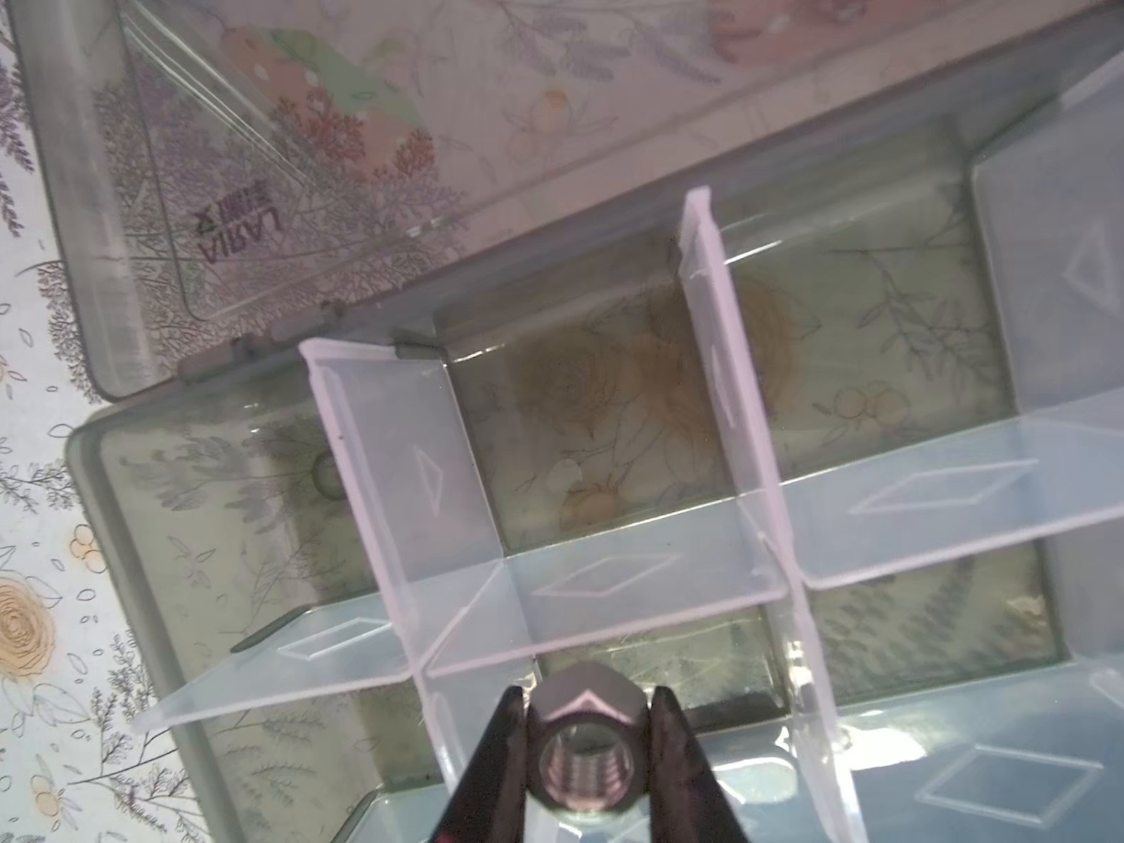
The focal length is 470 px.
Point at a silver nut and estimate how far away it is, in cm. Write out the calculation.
Location: (588, 706)
Endpoints: (528, 737), (647, 737)
Apparent size = 647 - 528 = 119 px
Actual size ≈ 2.1 cm
Depth = focal length * actual size / apparent size = 470 * 2.1 / 119 = 8.3 cm
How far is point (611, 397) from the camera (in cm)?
13.6
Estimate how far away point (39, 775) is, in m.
0.190
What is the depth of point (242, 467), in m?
0.159
